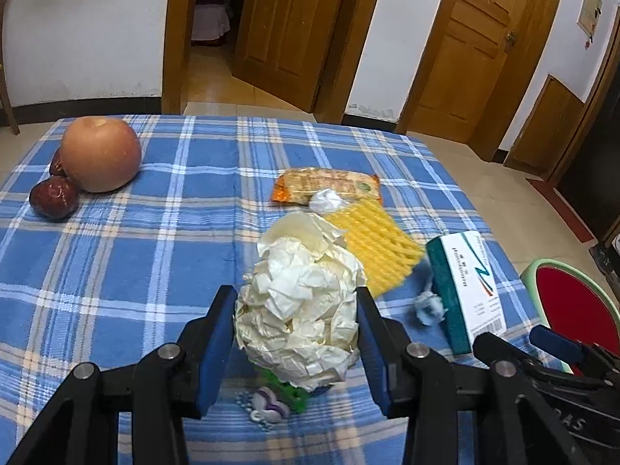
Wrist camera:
Input: Starting a slow upward pan at the bottom of the picture, which would a viewer see before the other: the crumpled cream paper ball at 302,309 or the dark red fruit at 53,196?
Output: the crumpled cream paper ball
Input: If a tracker's offset is estimated x minus true x (rightward positive), and it put the estimate on the dark red fruit at 53,196 when the truth was the crumpled cream paper ball at 302,309, is the offset positive or negative?
Output: negative
Input: If someone denied that the dark red fruit at 53,196 is farther from the camera than the crumpled cream paper ball at 302,309, would they be right or wrong?
Output: wrong
Input: Would the apple at 100,154 need a longer hook than the crumpled cream paper ball at 302,309 to pull it in to the camera?
Output: yes
Input: If someone looked at this image through the back of the sheet, on which side of the crumpled cream paper ball at 302,309 would they see the dark red fruit at 53,196, right or left?
Output: right
